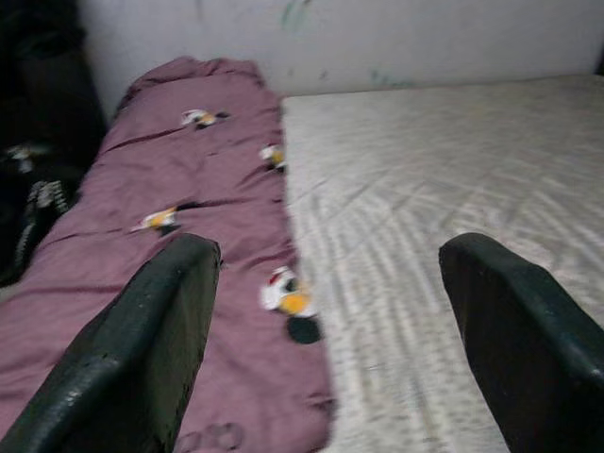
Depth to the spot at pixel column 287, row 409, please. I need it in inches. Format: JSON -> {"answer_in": 16.3}
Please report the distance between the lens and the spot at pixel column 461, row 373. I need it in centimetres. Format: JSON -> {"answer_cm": 47.7}
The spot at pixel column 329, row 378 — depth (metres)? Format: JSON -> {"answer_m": 0.463}
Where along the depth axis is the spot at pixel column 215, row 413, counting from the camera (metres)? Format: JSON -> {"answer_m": 0.396}
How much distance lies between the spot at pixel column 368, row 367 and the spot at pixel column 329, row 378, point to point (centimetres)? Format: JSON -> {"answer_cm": 5.7}
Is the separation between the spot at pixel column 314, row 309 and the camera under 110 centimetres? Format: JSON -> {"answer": true}
